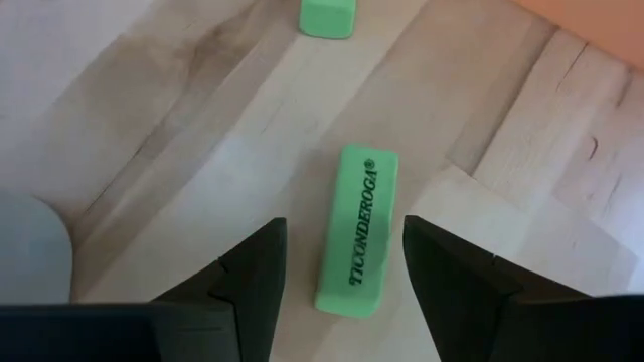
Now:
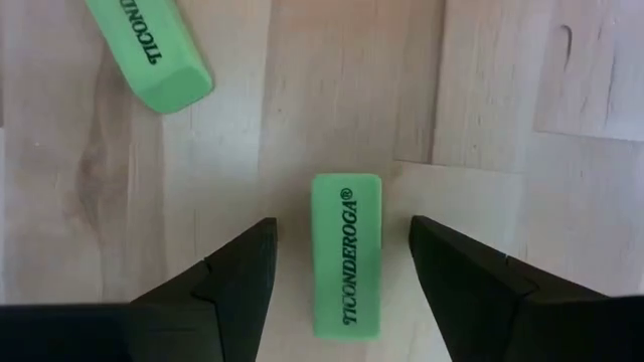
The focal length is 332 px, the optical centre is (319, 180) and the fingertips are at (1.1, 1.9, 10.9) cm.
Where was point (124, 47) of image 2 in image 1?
out of view
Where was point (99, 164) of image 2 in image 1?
[230, 35]
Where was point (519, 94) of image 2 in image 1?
[550, 164]
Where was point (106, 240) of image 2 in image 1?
[192, 88]
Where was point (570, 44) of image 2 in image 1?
[593, 152]
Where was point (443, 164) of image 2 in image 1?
[479, 181]
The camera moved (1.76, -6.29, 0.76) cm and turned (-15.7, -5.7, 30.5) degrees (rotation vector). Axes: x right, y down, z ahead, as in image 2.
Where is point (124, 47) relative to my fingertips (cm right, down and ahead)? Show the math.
In image 1: out of view, so can't triangulate
Depth by eye ~ 9.8 cm
Right of the camera = (x - centre x) * depth / focal length = (124 - 319) * 9.8 / 332 = -5.8 cm
Down from the camera = (y - centre y) * depth / focal length = (47 - 180) * 9.8 / 332 = -3.9 cm
Offset = (right, down, depth) - fingertips = (-5.8, -3.9, 9.8) - (1.1, 1.9, 10.9) = (-6.9, -5.8, -1.1) cm
Between the fingers? no
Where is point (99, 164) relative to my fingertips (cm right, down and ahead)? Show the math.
In image 1: (230, 35)
Lens distortion: small
Without the rotation = (230, 35) rotated by (15.7, 5.7, -30.5) degrees = (160, -9)
Shift in y = -9 - 164 = -173 px
Pixels from centre = -9 - 180 = -189 px
Depth = (focal length * move down - pixels from centre * move ahead) / shift = (332 * (-6.29) - (-189) * 0.76) / (-173) = (-2088.28 - (-143.64)) / (-173) = -1944.64 / (-173) = 11.2 cm
Right of the camera = (x - centre x) * depth / focal length = (99 - 319) * 11.2 / 332 = -7.4 cm
Down from the camera = (y - centre y) * depth / focal length = (164 - 180) * 11.2 / 332 = -0.5 cm
Offset = (right, down, depth) - fingertips = (-7.4, -0.5, 11.2) - (1.1, 1.9, 10.9) = (-8.5, -2.4, 0.3) cm
Between the fingers? no
